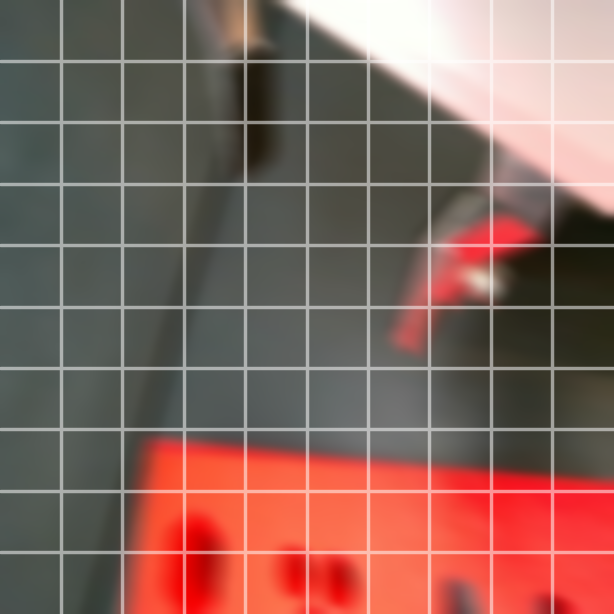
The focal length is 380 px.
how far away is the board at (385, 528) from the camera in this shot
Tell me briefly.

Roughly 16.0 centimeters.

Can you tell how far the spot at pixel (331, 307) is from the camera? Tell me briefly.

About 24.8 centimeters.

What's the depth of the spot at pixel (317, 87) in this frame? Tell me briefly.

Depth: 29.5 centimeters.

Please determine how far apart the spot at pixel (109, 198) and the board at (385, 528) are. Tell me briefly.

Roughly 24.8 centimeters.

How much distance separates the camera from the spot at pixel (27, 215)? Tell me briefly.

That's 25.3 centimeters.

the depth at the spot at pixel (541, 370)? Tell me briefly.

Maybe 19.3 centimeters.

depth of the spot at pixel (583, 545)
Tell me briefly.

Roughly 13.3 centimeters.

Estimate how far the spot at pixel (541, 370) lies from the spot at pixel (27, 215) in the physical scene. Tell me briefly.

It comes to 32.4 centimeters.

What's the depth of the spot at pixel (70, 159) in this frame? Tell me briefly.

Approximately 26.4 centimeters.

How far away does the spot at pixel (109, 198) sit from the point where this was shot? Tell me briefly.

Maybe 27.3 centimeters.

